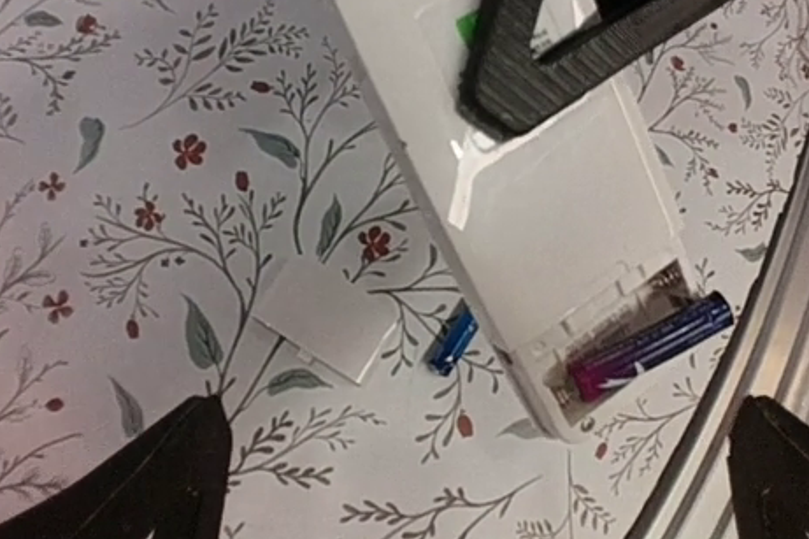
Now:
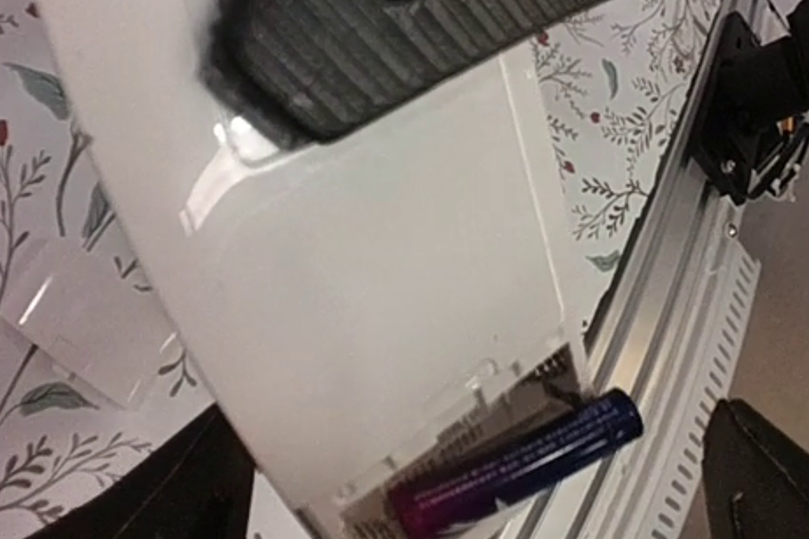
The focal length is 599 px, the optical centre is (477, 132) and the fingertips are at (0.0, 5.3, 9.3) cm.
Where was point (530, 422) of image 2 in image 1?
[659, 319]
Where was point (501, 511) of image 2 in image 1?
[640, 375]
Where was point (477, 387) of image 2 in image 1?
[616, 280]
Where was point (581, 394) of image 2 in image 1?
[692, 296]
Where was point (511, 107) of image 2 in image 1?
[623, 112]
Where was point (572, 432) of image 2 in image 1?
[684, 318]
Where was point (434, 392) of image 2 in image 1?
[589, 279]
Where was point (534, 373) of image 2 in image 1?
[657, 281]
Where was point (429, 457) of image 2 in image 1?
[592, 344]
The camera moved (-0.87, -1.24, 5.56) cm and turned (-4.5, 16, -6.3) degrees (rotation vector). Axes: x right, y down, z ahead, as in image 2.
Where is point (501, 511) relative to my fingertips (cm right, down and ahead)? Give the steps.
Same point in image 1: (640, 375)
Lens distortion: too large to triangulate
Depth ≈ 8.2 cm
Right of the camera ≈ 0.4 cm
Down from the camera ≈ 6.0 cm
From the fingertips = (right, down, depth) − fingertips = (0.4, 6.0, 8.2) − (0.0, 5.3, 9.3) = (0.4, 0.7, -1.1) cm
Between the fingers? yes
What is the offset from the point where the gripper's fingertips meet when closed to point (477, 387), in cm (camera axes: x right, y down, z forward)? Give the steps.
Same point in image 1: (616, 280)
Lens distortion: significant, but it mostly cancels in the depth
With the camera's turn undone = (616, 280) rotated by (4.5, -16, 6.3) degrees = (432, 233)
Parallax in y = 233 − 387 = -154 px
Pixels from centre = 233 − 132 = 101 px
Depth = (focal length × move down − pixels from centre × move ahead) / parallax = (599 × (-1.24) − 101 × 5.56) / (-154) = (-742.76 − 561.56) / (-154) = -1304.32 / (-154) = 8.5 cm
Right of the camera ≈ 0.0 cm
Down from the camera ≈ 3.8 cm
From the fingertips = (right, down, depth) − fingertips = (0.0, 3.8, 8.5) − (0.0, 5.3, 9.3) = (0.0, -1.5, -0.8) cm
Between the fingers? maybe
